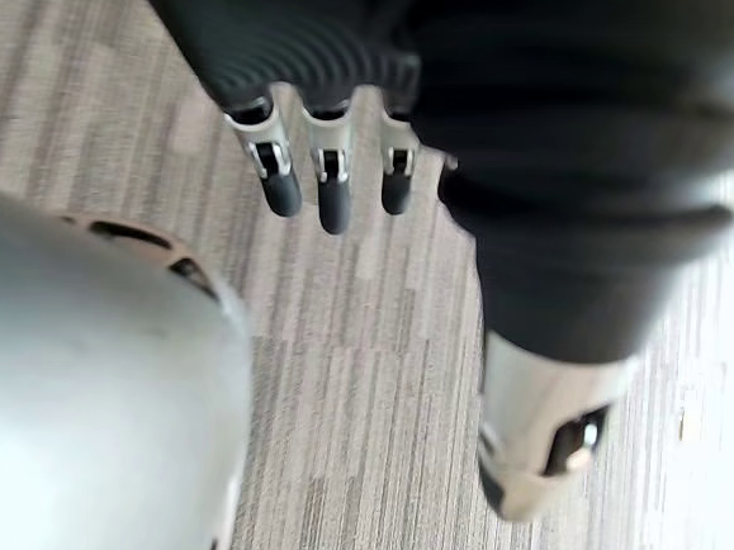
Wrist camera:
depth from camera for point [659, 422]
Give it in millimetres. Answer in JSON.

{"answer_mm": 1162}

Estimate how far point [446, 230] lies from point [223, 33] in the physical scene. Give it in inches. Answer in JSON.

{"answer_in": 30.5}

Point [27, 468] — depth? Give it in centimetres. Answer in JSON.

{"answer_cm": 6.4}

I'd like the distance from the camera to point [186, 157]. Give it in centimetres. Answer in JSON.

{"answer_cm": 60.4}

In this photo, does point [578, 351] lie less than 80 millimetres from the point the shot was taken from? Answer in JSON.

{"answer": true}

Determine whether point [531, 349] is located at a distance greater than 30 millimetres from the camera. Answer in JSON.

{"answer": true}

